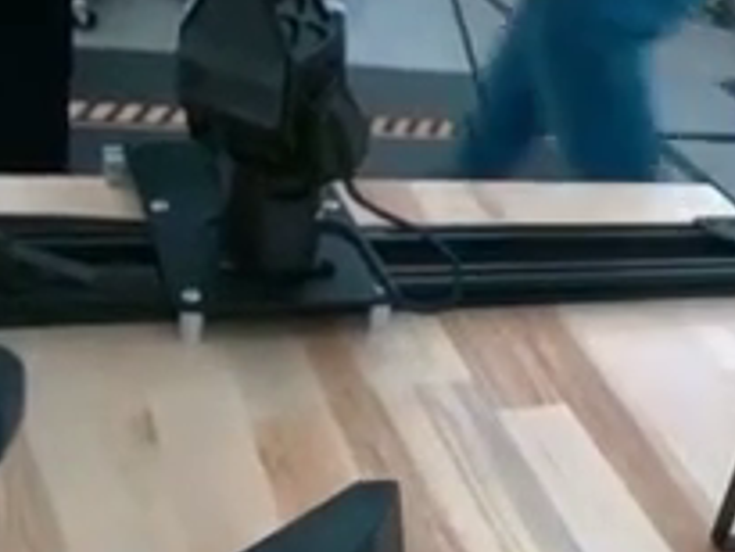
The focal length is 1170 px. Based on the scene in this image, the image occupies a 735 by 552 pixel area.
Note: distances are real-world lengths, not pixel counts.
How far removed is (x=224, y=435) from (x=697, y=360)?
29.9 cm

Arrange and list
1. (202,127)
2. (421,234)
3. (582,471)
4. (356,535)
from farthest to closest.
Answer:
(421,234), (202,127), (582,471), (356,535)

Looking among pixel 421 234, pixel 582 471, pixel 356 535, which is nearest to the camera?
pixel 356 535

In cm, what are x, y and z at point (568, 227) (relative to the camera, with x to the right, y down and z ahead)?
(14.2, -3.4, 80.3)

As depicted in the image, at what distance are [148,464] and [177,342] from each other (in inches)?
4.24

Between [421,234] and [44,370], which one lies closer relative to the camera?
[44,370]

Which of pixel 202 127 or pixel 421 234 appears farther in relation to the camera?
pixel 421 234

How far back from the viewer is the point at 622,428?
0.629m

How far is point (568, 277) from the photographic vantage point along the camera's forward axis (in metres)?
0.742

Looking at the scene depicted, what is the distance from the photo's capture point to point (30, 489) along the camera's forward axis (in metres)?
0.537

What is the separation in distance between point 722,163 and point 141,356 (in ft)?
9.365

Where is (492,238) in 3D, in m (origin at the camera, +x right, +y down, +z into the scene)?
(0.086, -0.025, 0.778)

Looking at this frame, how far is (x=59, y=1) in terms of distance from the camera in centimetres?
97.8

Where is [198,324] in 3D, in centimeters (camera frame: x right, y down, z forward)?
(-8.8, 2.7, 65.4)

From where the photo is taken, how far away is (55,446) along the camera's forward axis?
564mm

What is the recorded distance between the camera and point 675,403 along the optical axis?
0.658 metres

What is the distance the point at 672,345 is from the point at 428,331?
158 millimetres

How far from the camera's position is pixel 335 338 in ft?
2.225

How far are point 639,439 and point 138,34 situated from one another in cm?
303.6

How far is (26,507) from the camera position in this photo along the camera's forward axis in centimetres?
52.5

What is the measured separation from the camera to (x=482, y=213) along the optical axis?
0.821 meters

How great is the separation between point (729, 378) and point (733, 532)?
0.153 meters
